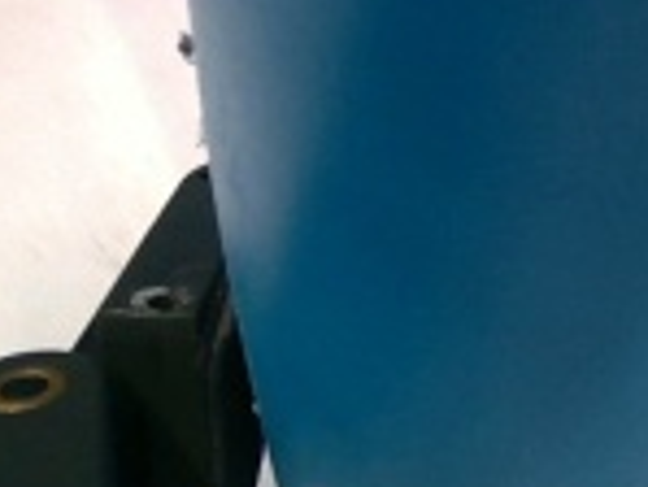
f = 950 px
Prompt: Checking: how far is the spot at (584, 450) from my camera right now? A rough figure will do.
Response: The depth is 6 cm.

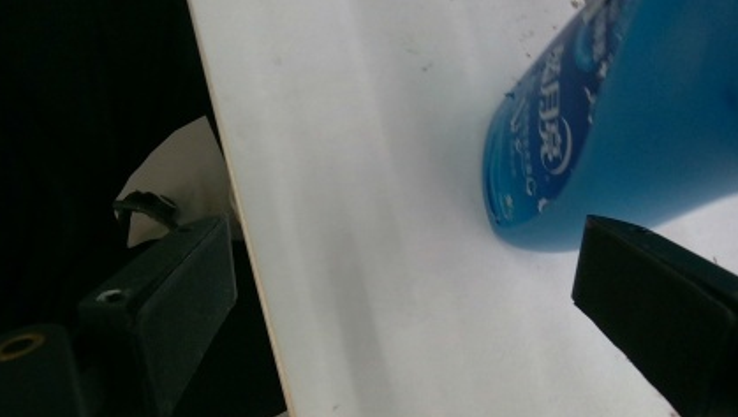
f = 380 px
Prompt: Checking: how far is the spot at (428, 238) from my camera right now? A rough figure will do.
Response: The depth is 21 cm.

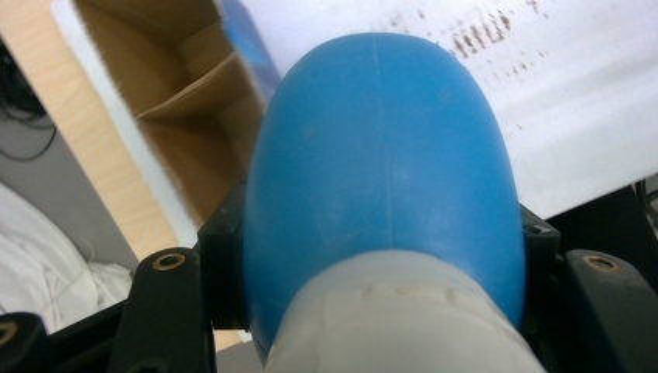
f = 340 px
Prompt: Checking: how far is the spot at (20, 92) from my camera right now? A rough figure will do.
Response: The depth is 115 cm.

